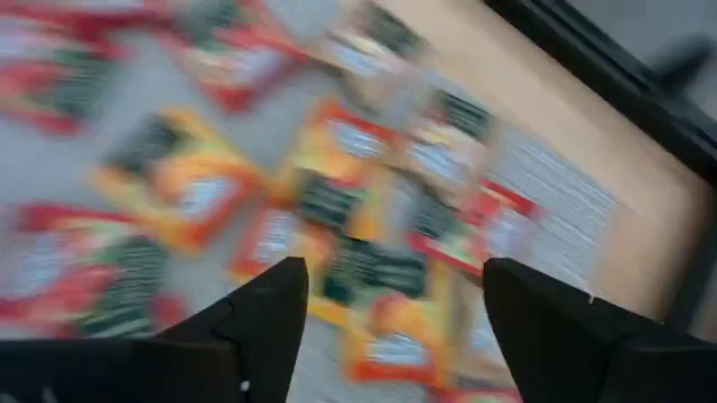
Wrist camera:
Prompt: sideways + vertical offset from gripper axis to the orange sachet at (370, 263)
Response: left by 0.5 centimeters and down by 5.4 centimeters

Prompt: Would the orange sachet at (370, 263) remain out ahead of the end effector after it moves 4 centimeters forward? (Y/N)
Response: Y

